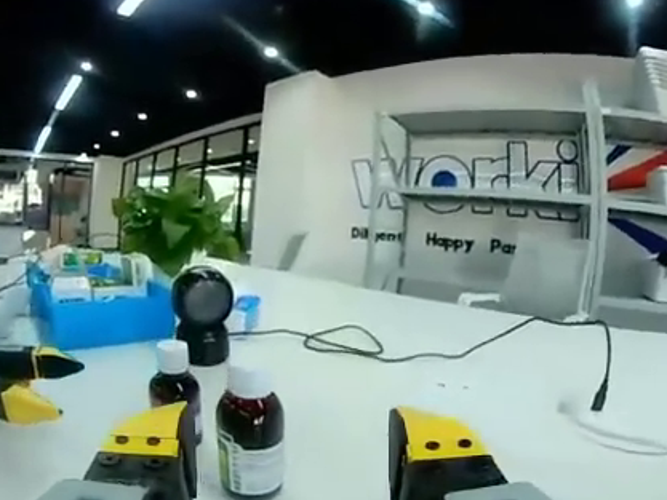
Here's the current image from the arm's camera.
- Identify the one closer to the camera: the spot at (421, 192) or the spot at (283, 59).
= spot at (421, 192)
- Determine whether the spot at (557, 299) is positioned at a distance of less than 10 feet from the camera. (Y/N)
= Y
- Determine whether the spot at (106, 74) or the spot at (418, 208) is closer to the camera.
= spot at (418, 208)
- Say how far the spot at (63, 475) is from the spot at (421, 192). Answer in feet. Just the number.
= 7.3
- I'd like the distance from the camera to the spot at (63, 475). Answer in feet. Just the number.
= 0.5
- What's the distance to the spot at (344, 256) from the camera position, in feet? Just the number.
= 10.3
